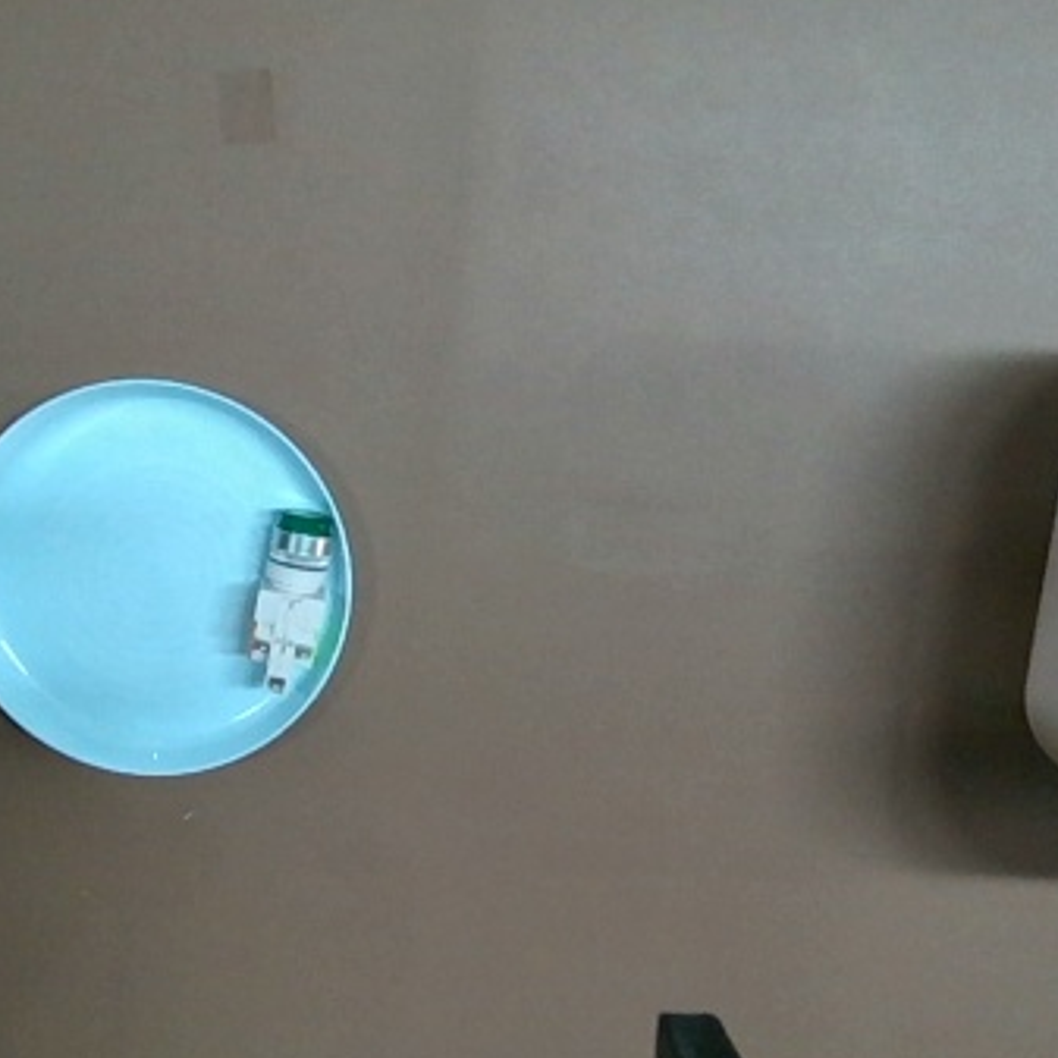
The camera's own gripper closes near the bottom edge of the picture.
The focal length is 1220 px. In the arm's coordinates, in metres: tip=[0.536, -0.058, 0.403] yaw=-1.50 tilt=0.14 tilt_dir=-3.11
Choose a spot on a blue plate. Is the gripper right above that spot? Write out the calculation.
Blue plate: pixel (114, 519)
Going straight down, the gripper lands at: (362, 516)
Offset right in the image ≈ -0.114 m
Offset up in the image ≈ 0.001 m
Image right, in the arm's axes = (cos(yaw), sin(yaw)) = (cos(-1.50), sin(-1.50)) = (0.071, -0.997)
Image up, in the arm's axes = (-sin(yaw), cos(yaw)) = (0.997, 0.071)
Move = offset right · image right + offset up · image up = -0.114 · (0.071, -0.997) + 0.001 · (0.997, 0.071) = (-0.007, 0.114) m
New position = tip + move = (0.536, -0.058) + (-0.007, 0.114) = (0.529, 0.056) m
Distance to move = √((-0.007)² + 0.114²) = 0.114 m
Lined up (within 0.02 m)? 0.114 ≥ 0.02, so no
